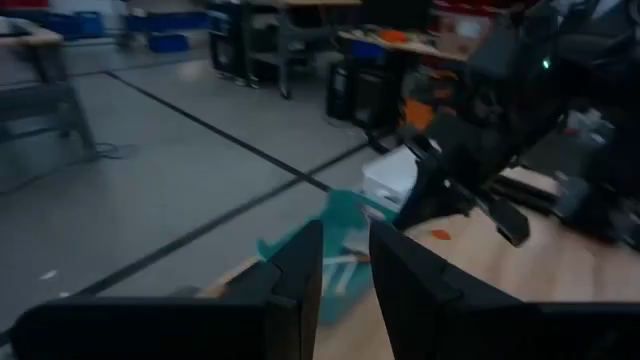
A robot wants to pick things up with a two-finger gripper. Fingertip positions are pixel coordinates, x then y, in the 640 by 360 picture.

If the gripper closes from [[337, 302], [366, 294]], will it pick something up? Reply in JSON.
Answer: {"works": false, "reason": "slips"}

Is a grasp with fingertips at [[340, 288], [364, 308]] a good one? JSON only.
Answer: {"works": true}

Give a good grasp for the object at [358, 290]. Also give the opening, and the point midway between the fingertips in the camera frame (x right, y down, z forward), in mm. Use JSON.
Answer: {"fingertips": [[342, 282], [352, 321]], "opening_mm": 56, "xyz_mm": [31, 145, 398]}

